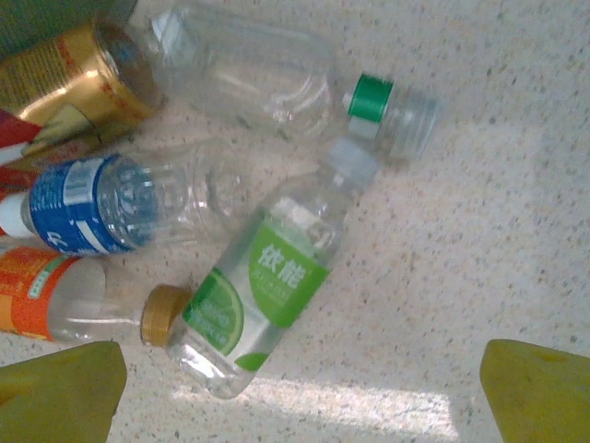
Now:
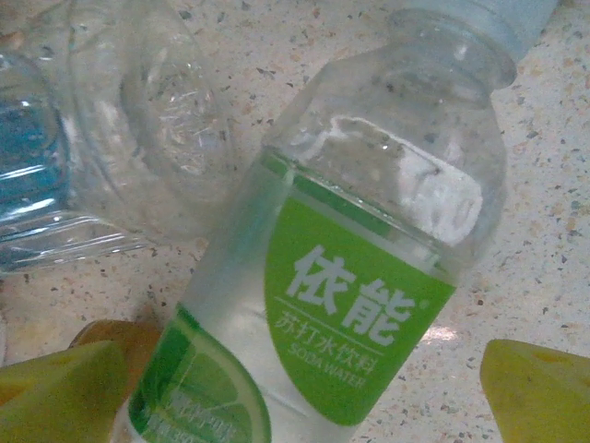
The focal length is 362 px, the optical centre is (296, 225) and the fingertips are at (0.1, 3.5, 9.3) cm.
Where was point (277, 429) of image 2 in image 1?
[246, 321]
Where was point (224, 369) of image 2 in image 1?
[228, 292]
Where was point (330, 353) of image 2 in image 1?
[271, 288]
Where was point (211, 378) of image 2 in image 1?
[222, 296]
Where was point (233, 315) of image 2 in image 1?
[236, 270]
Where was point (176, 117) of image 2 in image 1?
[223, 189]
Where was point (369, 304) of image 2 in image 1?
[288, 269]
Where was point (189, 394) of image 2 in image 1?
[212, 303]
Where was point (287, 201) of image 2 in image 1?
[262, 227]
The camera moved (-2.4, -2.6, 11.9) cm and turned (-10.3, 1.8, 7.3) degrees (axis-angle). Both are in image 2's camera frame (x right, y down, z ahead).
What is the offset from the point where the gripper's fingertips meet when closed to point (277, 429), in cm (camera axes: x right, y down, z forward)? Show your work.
Match in image 1: (246, 321)
Lens distortion: small
Corrected for the turn = (246, 321) rotated by (10.3, -1.8, -7.3) degrees = (244, 260)
Disparity in y = 260 - 429 = -169 px
Pixels from centre = 260 - 225 = 35 px
Depth = (focal length × move down - pixels from centre × move ahead) / disparity = (362 × (-2.6) - 35 × 11.9) / (-169) = (-941.2 - 416.5) / (-169) = -1357.7 / (-169) = 8.0 cm
Right of the camera = (x - centre x) × depth / focal length = (277 - 296) × 8.0 / 362 = -0.4 cm
Down from the camera = (y - centre y) × depth / focal length = (429 - 225) × 8.0 / 362 = 4.5 cm
Offset = (right, down, depth) - fingertips = (-0.4, 4.5, 8.0) - (0.1, 3.5, 9.3) = (-0.5, 1.0, -1.3) cm
Would closing now pinch that exact spot? yes
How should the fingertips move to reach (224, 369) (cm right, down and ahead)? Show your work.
Match in image 1: (228, 292)
Lens distortion: small
Corrected for the turn = (228, 292) rotated by (10.3, -1.8, -7.3) degrees = (222, 235)
Disparity in y = 235 - 369 = -134 px
Pixels from centre = 235 - 225 = 10 px
Depth = (focal length × move down - pixels from centre × move ahead) / disparity = (362 × (-2.6) - 10 × 11.9) / (-134) = (-941.2 - 119) / (-134) = -1060.2 / (-134) = 7.9 cm
Right of the camera = (x - centre x) × depth / focal length = (224 - 296) × 7.9 / 362 = -1.6 cm
Down from the camera = (y - centre y) × depth / focal length = (369 - 225) × 7.9 / 362 = 3.1 cm
Offset = (right, down, depth) - fingertips = (-1.6, 3.1, 7.9) - (0.1, 3.5, 9.3) = (-1.7, -0.4, -1.4) cm
Would closing now pinch that exact spot? yes
